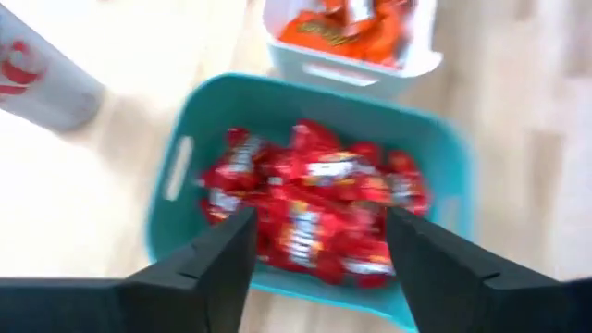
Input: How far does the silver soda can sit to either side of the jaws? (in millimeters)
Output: left: 201
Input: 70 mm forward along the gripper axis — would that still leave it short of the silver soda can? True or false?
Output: true
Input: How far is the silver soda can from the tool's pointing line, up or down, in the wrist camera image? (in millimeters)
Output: up: 33
